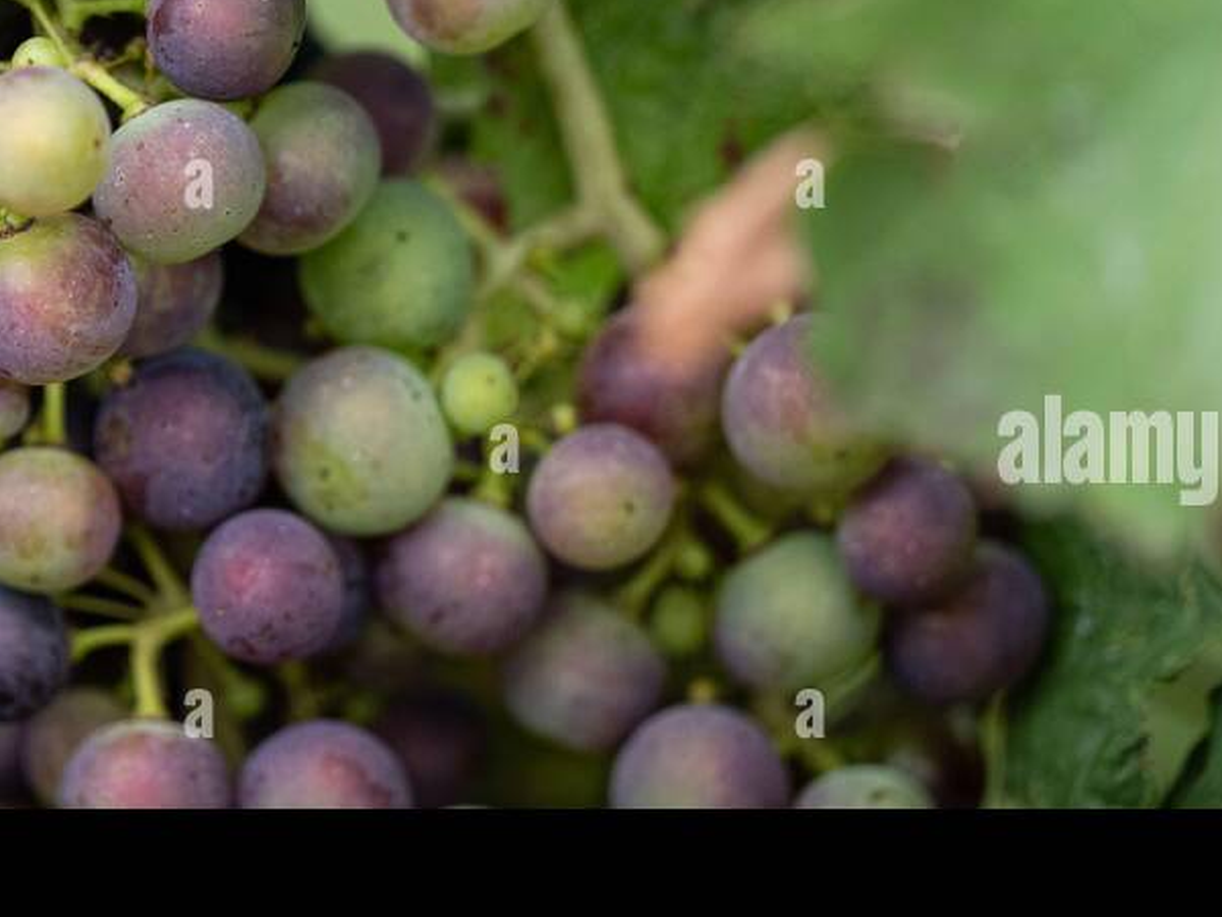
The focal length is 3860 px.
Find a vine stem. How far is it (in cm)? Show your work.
Position in the image: (593, 143)
Endpoints: (544, 11), (640, 274)
Span in pixels = √((640 − 544)² + (274 − 11)²) = 280 px
Actual span ≈ 2.2 cm
Depth = focal length × actual span / span in pixels = 3860 × 2.2 / 280 = 30.3 cm
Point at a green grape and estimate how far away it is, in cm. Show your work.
Position in the image: (392, 274)
Endpoints: (322, 329), (457, 217)
Span in pixels = √((457 − 322)² + (329 − 217)²) = 175 px
Actual span ≈ 1.3 cm
Depth = focal length × actual span / span in pixels = 3860 × 1.3 / 175 = 28.7 cm
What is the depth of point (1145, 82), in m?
0.223
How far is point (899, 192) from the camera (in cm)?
22.9
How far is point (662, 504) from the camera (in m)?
0.278
